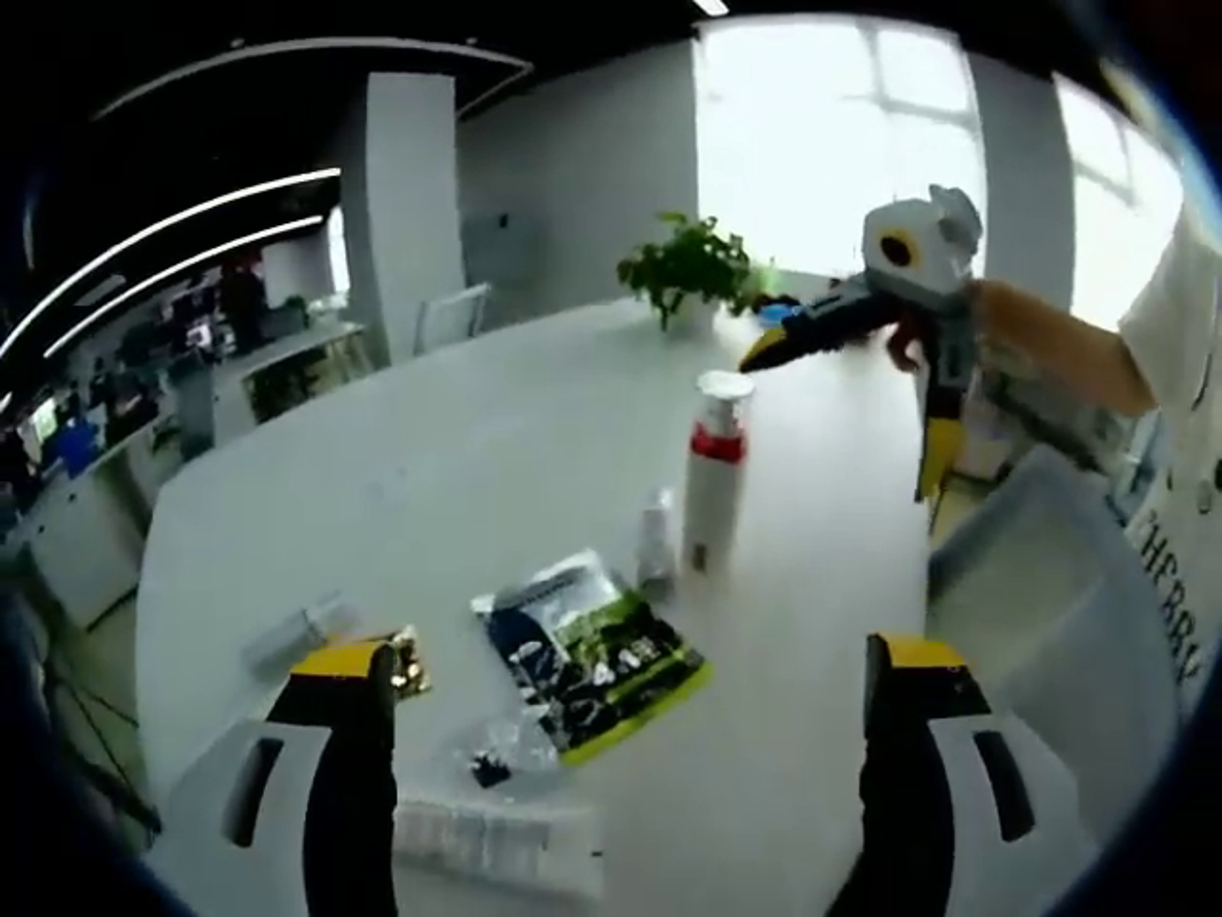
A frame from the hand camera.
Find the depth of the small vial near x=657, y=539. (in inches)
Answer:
13.0 in
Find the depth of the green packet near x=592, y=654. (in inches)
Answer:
10.3 in
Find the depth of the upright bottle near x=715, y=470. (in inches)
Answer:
10.4 in
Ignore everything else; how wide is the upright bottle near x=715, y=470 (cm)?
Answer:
4.0 cm
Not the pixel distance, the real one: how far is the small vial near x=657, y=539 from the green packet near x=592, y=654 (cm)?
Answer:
11.0 cm
